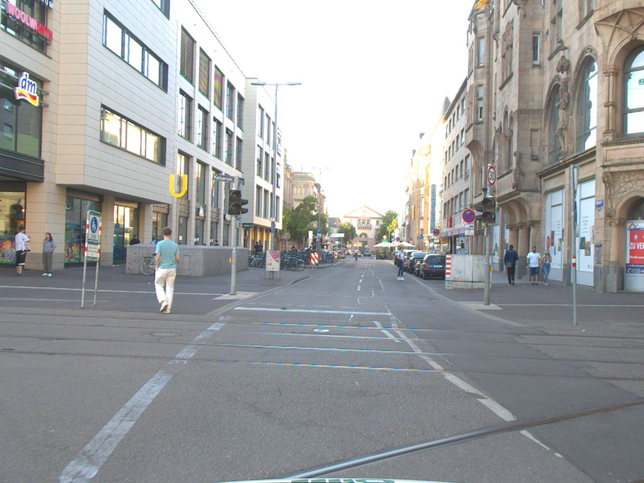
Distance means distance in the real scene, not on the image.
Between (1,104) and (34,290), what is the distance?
27.0 ft

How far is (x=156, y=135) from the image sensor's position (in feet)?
126

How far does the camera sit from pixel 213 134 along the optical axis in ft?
189

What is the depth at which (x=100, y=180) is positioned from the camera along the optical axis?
30.5 m

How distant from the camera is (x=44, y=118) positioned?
28399 millimetres

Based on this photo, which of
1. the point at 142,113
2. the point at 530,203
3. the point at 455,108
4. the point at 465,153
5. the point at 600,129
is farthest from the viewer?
the point at 455,108

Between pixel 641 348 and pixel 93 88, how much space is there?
25.4m

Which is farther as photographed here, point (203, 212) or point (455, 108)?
point (455, 108)

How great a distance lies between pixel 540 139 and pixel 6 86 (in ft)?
82.4

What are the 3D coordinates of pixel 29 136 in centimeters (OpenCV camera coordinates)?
(-1328, -456, 2927)

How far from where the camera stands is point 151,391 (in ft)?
22.7

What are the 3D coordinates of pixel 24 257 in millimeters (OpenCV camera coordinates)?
(-11593, 609, 25086)

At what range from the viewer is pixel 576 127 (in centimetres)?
2858

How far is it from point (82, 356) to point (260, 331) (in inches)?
160

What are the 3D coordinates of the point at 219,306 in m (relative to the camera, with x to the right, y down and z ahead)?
(-2.69, 1.63, 16.95)

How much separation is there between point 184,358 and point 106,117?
81.5 ft

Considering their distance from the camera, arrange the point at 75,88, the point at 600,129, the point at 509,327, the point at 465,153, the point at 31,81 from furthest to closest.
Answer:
the point at 465,153 > the point at 75,88 > the point at 31,81 > the point at 600,129 > the point at 509,327

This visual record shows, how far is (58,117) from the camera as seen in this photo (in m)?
29.1

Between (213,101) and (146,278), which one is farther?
(213,101)

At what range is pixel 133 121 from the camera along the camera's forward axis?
34.5 m

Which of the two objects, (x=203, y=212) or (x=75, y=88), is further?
(x=203, y=212)

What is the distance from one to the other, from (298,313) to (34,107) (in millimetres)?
17317

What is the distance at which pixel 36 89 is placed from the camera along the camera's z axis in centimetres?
2696
